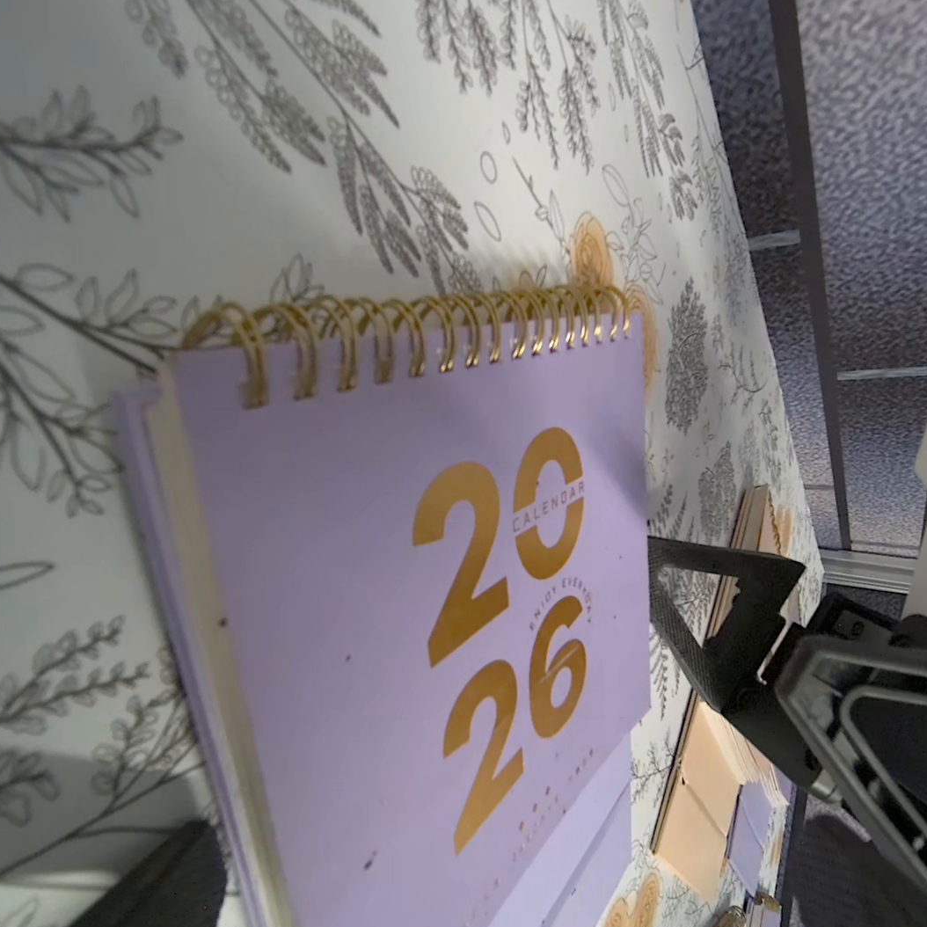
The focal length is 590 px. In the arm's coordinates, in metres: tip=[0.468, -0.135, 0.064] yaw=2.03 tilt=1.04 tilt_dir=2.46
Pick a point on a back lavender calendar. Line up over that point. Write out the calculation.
Back lavender calendar: at (397, 535)
Where the gripper would land: (371, 786)
Offset right in the image ≈ 0.006 m
Offset up in the image ≈ 0.044 m
Image right, in the arm's axes = (cos(yaw), sin(yaw)) = (cos(2.03), sin(2.03)) = (-0.443, 0.896)
Image up, in the arm's axes = (-sin(yaw), cos(yaw)) = (-0.896, -0.443)
Move = offset right * image right + offset up * image up = 0.006 * (-0.443, 0.896) + 0.044 * (-0.896, -0.443) = (-0.042, -0.014) m
New position = tip + move = (0.468, -0.135) + (-0.042, -0.014) = (0.426, -0.149) m
Distance to move = sqrt((-0.042)^2 + (-0.014)^2) = 0.044 m
Lined up before moving (within 0.02 m)? 0.044 >= 0.02, so no
